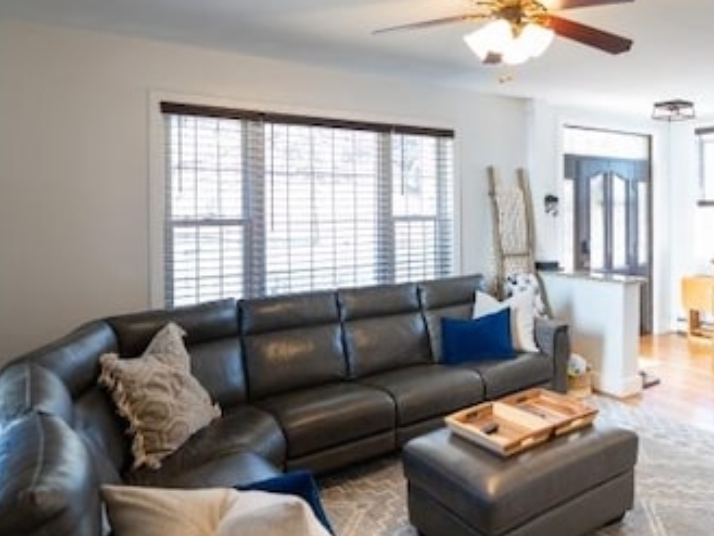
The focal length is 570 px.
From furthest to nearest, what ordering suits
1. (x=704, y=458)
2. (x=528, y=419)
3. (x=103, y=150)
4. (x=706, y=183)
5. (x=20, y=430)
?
(x=706, y=183)
(x=103, y=150)
(x=704, y=458)
(x=528, y=419)
(x=20, y=430)

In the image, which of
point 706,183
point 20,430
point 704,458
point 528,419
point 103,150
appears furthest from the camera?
point 706,183

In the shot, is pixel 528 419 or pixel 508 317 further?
pixel 508 317

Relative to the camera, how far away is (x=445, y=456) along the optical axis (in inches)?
100

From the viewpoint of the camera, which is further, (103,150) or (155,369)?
(103,150)

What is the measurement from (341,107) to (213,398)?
2.21 meters

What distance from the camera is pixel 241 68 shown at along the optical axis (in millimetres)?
4031

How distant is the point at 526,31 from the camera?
221 cm

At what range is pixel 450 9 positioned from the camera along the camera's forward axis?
111 inches

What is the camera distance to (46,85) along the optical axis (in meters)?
3.64

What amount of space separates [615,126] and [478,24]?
3522 mm

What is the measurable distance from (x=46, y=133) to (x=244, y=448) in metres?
2.18

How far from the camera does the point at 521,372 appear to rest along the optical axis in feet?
12.5

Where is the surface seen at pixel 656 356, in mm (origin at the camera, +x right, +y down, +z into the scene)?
(3045, 916, 5407)

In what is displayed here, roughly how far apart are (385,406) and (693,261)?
15.4 feet

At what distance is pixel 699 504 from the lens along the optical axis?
2.75m

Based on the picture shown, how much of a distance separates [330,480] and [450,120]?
2955 millimetres

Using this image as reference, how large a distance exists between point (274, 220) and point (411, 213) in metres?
1.14

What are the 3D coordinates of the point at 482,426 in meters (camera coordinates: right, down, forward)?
(0.61, 0.74, 2.70)

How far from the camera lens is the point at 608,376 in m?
4.42

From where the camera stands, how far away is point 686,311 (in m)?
5.99

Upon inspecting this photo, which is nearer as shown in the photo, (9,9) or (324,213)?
(9,9)

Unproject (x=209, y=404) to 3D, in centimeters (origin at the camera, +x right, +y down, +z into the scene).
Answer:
(-69, 66, 319)
